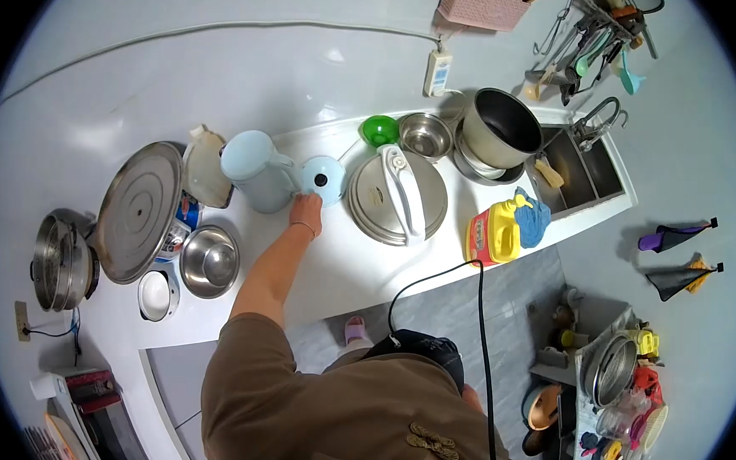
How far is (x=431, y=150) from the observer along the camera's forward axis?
808 mm

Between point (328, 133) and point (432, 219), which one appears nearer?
point (432, 219)

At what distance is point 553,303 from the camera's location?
141.9 cm

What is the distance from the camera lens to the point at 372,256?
0.698 m

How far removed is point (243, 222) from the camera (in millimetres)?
701

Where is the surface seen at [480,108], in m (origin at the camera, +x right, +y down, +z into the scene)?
(0.388, -0.427, 0.769)

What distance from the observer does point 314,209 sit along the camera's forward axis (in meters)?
0.638

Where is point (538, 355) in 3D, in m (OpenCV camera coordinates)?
(1.168, 0.850, 1.337)

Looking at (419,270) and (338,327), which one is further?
(338,327)

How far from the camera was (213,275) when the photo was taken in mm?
683

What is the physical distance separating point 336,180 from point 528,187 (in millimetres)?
667

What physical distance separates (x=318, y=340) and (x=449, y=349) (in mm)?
1001

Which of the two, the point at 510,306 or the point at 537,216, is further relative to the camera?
the point at 510,306

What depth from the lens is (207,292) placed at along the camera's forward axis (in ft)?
1.989

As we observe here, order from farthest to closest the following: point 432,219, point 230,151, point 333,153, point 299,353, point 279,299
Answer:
1. point 299,353
2. point 333,153
3. point 432,219
4. point 230,151
5. point 279,299

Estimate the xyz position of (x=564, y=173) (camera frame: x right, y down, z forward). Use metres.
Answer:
(1.001, -0.301, 1.027)

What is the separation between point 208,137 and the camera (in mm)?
537

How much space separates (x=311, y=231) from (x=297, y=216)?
57 mm

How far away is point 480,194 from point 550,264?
1.268 m

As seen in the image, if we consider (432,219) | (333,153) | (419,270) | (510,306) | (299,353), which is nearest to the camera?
(432,219)

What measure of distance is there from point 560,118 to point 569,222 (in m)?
0.550

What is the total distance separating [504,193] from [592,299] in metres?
1.367

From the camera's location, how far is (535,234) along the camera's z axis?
0.744m
